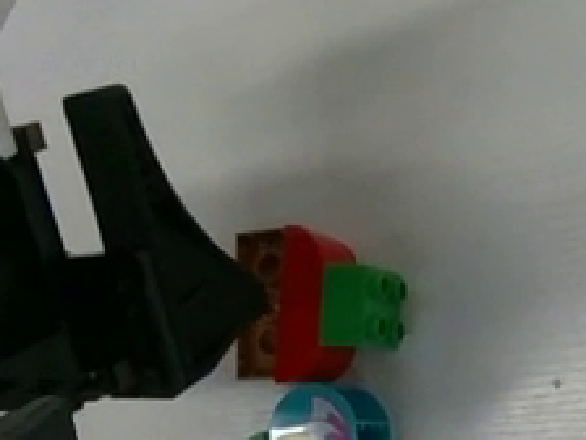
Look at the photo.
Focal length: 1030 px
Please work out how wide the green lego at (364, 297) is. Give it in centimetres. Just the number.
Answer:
3.2
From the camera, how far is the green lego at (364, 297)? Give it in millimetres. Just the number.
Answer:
392
